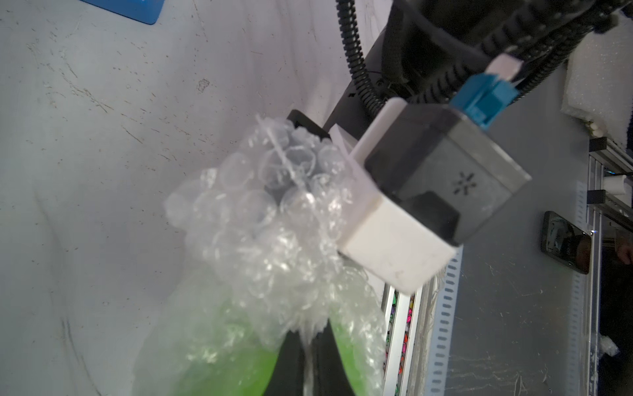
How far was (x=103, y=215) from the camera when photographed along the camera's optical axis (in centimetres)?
19.5

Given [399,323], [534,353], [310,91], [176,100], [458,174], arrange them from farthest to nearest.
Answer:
[534,353], [399,323], [310,91], [176,100], [458,174]

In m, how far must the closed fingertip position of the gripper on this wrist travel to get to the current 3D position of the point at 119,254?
0.200

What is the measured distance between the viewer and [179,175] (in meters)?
0.218

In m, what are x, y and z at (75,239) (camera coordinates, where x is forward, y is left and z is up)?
(0.187, 0.200, -0.035)

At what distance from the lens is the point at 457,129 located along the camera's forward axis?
0.198 ft

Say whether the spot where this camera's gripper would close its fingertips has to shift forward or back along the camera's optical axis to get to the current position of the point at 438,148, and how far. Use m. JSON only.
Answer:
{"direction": "back", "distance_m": 0.033}

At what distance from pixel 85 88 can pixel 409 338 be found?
1.487 ft

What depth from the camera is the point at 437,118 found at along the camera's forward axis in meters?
0.062

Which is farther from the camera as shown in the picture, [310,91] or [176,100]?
[310,91]

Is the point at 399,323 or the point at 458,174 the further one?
the point at 399,323

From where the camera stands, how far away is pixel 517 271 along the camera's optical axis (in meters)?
0.407

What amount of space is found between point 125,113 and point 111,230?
0.329 ft

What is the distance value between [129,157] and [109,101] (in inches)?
1.94

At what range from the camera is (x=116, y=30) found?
0.674 ft

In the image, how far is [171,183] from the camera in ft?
0.705

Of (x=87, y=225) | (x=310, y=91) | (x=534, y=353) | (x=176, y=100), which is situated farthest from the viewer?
(x=534, y=353)

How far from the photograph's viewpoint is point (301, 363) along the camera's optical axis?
6.8cm

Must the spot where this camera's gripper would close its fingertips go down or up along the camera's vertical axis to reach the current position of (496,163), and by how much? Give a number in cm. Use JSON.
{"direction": "up", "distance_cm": 5.9}

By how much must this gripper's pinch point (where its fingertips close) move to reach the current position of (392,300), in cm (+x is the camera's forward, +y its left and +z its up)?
(21.2, -11.0, -8.6)

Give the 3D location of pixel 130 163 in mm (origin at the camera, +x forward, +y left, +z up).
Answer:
(204, 167, 27)

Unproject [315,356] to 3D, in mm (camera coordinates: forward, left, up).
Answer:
(69, -1, -47)

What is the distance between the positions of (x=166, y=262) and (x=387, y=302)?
268 mm

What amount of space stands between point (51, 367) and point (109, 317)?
47 mm

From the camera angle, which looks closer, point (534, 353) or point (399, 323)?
point (399, 323)

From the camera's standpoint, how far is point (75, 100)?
19.2cm

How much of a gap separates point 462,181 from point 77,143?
0.279 meters
